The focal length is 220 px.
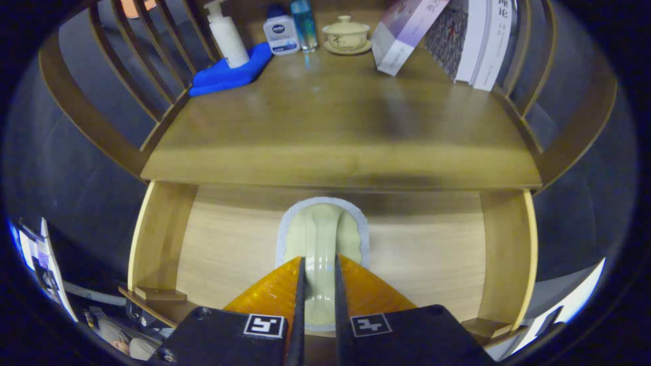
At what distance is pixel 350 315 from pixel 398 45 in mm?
319

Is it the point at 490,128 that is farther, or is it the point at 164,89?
the point at 164,89

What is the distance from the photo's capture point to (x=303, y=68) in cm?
30.6

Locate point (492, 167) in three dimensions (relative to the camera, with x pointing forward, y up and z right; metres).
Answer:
(0.174, 0.015, 0.175)

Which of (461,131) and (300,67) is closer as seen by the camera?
(461,131)

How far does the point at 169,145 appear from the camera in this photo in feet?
0.824

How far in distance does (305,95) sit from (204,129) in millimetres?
151

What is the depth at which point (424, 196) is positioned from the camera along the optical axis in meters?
0.288

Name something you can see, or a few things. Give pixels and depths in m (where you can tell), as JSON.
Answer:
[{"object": "counter", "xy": [340, 123], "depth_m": 0.226}, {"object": "pale green sponge", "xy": [322, 240]}, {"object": "open drawer", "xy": [220, 243], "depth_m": 0.288}]

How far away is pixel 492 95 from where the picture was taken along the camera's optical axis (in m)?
0.227

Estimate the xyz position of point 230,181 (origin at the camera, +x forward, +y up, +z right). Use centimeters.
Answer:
(20.7, 0.2, -9.7)

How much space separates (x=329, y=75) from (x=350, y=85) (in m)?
0.047

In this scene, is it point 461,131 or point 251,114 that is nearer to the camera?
point 461,131

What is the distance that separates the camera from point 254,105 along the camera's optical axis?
0.266 metres

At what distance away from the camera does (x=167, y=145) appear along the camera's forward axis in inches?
9.91

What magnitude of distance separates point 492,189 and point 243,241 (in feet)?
1.064

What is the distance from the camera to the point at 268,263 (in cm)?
26.8

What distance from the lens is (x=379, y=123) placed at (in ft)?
0.719
